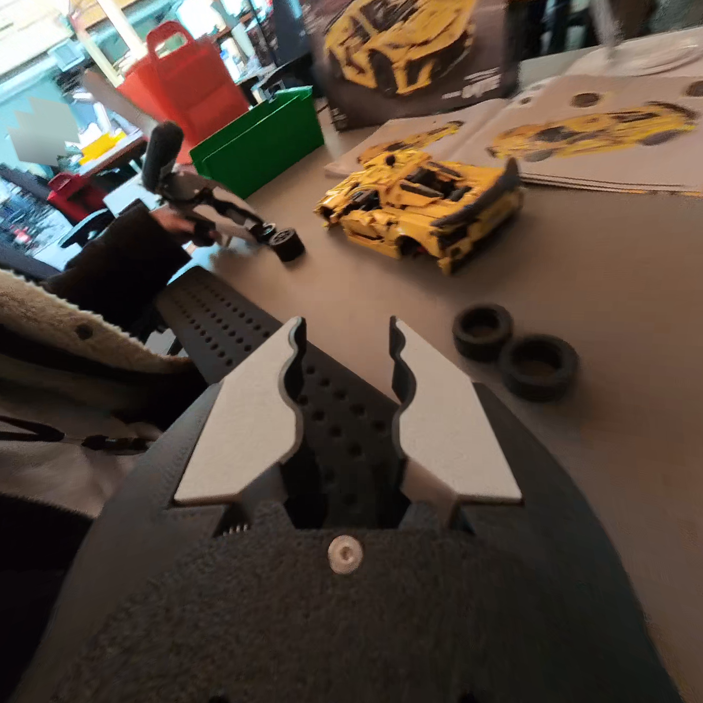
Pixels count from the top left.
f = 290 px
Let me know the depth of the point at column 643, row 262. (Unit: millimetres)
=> 228 millimeters.
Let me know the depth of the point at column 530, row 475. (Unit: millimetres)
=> 66 millimeters.
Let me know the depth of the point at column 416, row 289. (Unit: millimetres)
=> 303 millimeters.
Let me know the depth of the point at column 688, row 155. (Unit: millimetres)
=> 271 millimeters.
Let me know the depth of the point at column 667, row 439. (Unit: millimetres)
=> 162 millimeters.
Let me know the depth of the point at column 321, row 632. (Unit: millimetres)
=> 41 millimeters.
